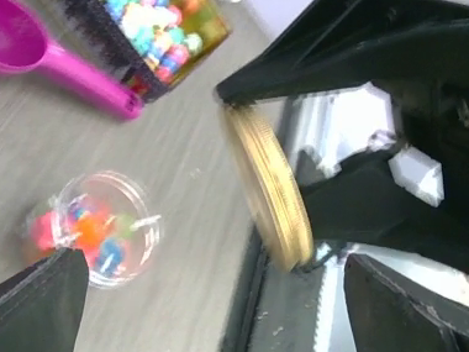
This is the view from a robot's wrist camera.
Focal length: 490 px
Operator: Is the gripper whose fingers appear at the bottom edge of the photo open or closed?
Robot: The gripper is open, with its two fingers spread well apart.
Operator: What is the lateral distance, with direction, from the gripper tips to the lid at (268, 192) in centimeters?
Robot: 2.1 cm right
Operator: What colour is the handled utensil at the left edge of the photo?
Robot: Bright magenta pink
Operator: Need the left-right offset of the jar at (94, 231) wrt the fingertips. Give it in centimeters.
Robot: 8.9 cm left
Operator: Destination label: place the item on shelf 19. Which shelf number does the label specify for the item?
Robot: Shelf 19
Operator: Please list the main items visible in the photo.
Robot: Clear jar, scoop, bin of colourful pieces, round lid, black gripper fingers
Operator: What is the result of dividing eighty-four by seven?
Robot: Twelve
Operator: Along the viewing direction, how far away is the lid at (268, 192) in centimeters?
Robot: 18.8 cm
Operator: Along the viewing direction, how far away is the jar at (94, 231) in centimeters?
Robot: 35.0 cm
